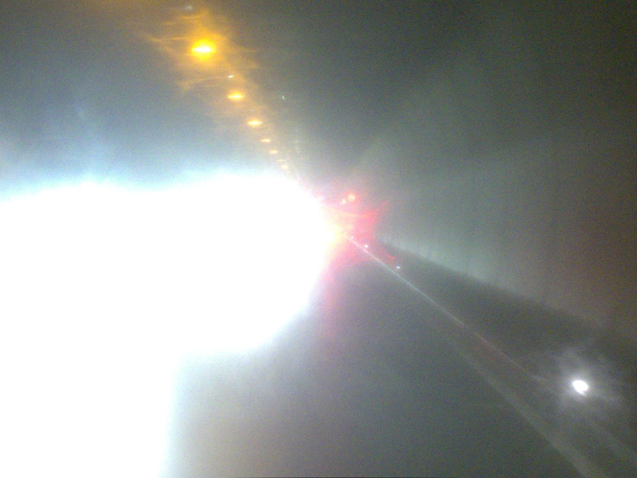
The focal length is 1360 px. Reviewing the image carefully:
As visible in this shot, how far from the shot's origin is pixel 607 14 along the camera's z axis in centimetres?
1527

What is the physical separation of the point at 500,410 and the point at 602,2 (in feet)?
20.6

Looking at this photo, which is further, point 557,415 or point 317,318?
point 317,318

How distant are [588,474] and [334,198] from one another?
23.0 meters

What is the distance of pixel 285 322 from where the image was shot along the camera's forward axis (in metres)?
30.8

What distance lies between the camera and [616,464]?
8.11 m

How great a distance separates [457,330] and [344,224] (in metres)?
13.2

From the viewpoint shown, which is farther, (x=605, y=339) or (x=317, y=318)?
(x=317, y=318)

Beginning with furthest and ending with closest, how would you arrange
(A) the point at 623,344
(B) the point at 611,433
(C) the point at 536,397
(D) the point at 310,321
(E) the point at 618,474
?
1. (D) the point at 310,321
2. (A) the point at 623,344
3. (C) the point at 536,397
4. (B) the point at 611,433
5. (E) the point at 618,474

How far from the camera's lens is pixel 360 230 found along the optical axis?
31.1 metres

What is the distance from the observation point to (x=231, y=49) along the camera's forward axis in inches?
1136

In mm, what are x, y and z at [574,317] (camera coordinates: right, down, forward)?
(3235, 989, 17205)

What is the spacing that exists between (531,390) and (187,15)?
534 inches

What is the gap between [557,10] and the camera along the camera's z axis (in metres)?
17.5

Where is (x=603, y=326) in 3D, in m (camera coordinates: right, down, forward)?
(3.27, 0.99, 15.61)

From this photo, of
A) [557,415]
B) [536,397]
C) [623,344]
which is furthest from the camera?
[623,344]

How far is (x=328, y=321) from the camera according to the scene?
30.9m

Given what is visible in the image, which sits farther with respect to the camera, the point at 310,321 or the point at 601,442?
the point at 310,321

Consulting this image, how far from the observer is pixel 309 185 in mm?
30972

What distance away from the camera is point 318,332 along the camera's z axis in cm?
3096

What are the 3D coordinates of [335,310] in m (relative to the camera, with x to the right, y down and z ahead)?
(0.38, 1.61, 30.89)

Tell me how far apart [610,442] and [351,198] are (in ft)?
72.4

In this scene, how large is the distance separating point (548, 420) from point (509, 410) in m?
0.60
